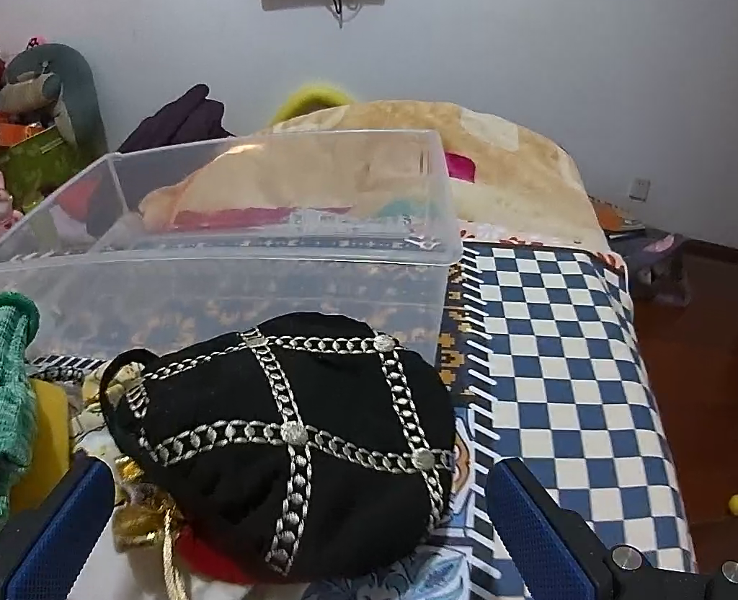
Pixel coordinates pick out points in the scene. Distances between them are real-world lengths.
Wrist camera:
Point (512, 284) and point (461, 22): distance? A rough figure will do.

1.40 meters

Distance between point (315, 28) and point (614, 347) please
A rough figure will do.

1.50 meters

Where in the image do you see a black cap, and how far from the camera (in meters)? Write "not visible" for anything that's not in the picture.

(297, 440), 0.12 meters

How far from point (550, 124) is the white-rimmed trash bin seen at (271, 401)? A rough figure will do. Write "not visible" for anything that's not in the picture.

not visible

